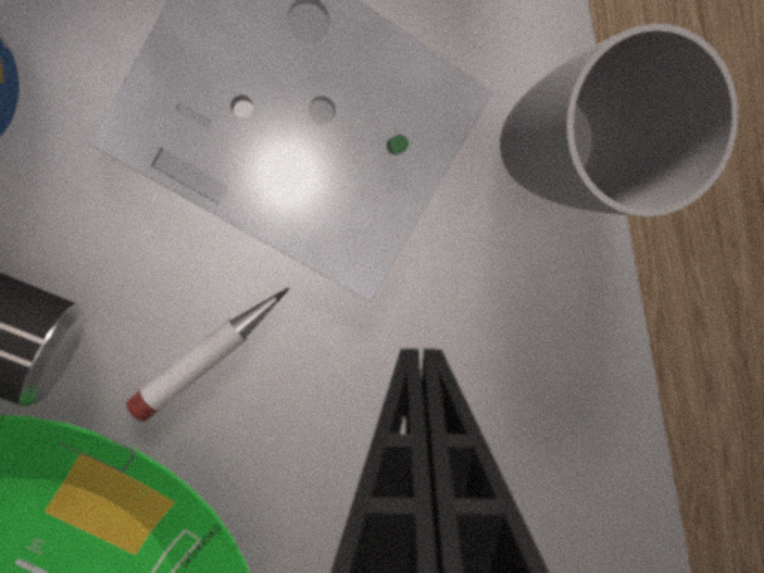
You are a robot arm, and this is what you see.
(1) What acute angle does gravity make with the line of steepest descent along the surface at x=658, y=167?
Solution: 3 degrees
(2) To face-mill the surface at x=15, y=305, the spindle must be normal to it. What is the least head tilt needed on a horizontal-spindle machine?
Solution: 36 degrees
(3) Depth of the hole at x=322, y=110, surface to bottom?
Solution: 0.013 m
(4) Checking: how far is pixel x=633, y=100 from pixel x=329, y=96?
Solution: 0.154 m
